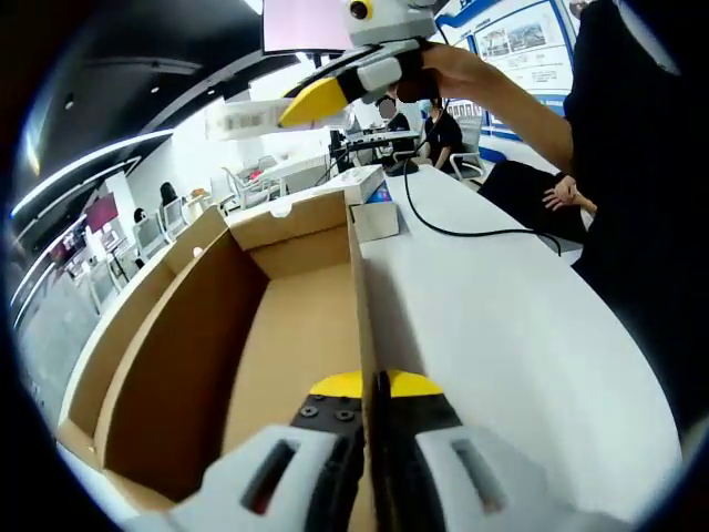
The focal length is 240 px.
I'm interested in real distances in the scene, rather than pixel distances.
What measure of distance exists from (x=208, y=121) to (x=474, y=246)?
30.4cm

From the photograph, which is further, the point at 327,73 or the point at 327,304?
the point at 327,304

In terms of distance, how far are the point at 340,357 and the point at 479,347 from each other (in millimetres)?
111

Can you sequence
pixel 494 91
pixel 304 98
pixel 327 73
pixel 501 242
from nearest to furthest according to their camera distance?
pixel 304 98, pixel 327 73, pixel 494 91, pixel 501 242

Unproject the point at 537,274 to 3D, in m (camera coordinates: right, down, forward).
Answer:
(0.184, 0.006, 0.210)

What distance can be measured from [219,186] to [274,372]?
4044 millimetres

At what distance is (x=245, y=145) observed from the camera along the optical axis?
373.0cm

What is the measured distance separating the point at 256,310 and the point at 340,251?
121mm

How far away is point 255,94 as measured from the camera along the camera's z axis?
322.0 cm

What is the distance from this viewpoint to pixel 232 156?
12.431 ft

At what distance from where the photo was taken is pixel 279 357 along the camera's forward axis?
0.183 m

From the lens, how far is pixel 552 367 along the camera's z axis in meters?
0.127

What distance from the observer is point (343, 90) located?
0.127 metres

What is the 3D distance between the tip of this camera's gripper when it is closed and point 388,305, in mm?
104

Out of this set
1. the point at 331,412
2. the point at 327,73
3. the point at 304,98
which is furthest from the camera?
the point at 327,73

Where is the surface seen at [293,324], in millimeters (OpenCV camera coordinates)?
(-76, 53, 214)

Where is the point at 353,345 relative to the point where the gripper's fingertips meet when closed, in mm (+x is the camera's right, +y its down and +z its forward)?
(-11, 11, 59)

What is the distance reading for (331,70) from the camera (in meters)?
0.151

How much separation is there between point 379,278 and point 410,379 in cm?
17.3

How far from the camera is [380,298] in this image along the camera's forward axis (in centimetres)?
23.5

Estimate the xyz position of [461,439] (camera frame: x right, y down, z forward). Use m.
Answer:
(0.026, 0.049, 0.050)

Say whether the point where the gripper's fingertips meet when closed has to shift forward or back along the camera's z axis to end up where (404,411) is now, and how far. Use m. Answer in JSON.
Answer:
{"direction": "back", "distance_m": 0.052}

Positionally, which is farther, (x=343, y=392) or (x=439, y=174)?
(x=439, y=174)

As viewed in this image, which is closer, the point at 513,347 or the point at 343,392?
the point at 343,392

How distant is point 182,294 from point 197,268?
33mm

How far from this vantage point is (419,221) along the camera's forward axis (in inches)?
14.21

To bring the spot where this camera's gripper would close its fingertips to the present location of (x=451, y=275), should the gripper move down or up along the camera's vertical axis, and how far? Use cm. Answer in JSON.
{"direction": "up", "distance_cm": 4.4}
